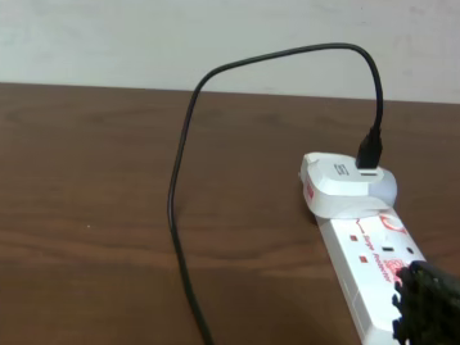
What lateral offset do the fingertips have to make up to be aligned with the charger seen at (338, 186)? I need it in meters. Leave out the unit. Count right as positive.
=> 0.119
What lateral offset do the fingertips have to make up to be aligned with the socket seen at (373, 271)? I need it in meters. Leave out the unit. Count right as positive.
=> 0.132
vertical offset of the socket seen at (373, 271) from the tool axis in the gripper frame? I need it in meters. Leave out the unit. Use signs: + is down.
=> 0.123
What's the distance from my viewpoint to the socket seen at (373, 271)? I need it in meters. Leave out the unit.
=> 0.288
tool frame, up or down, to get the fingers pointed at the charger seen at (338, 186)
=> down
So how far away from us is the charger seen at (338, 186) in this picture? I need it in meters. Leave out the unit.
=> 0.322
